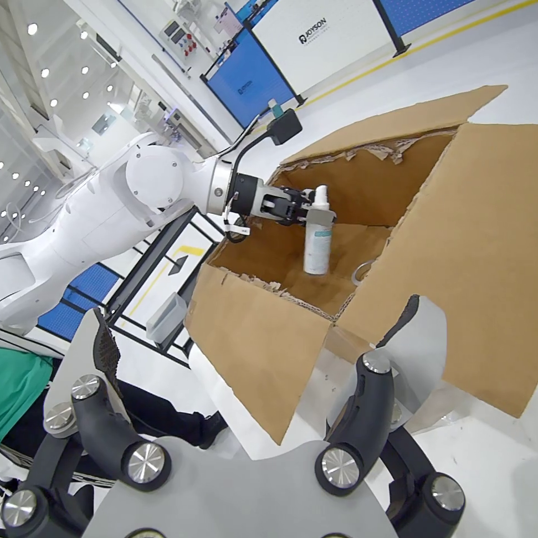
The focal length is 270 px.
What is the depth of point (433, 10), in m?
1.949
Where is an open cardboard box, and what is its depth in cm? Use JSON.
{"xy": [489, 237], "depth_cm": 17.4}
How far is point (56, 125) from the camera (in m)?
4.415
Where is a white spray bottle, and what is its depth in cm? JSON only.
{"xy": [317, 235], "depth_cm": 38.4}
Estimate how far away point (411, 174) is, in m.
0.315
